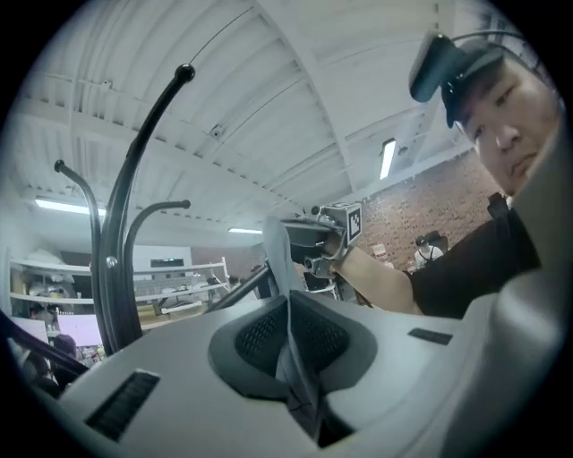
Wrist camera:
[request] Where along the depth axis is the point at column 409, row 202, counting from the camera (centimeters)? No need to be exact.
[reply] Approximately 251 centimeters.
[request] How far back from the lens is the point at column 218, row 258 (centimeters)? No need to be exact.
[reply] Somewhere near 398 centimeters.
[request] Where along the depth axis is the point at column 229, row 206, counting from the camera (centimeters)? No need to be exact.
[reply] Approximately 257 centimeters.
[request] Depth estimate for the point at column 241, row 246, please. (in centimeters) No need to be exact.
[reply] I'd estimate 421 centimeters.
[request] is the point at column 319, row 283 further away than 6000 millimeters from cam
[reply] no
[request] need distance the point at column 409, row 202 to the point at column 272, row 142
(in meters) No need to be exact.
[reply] I'd say 3.24 meters.
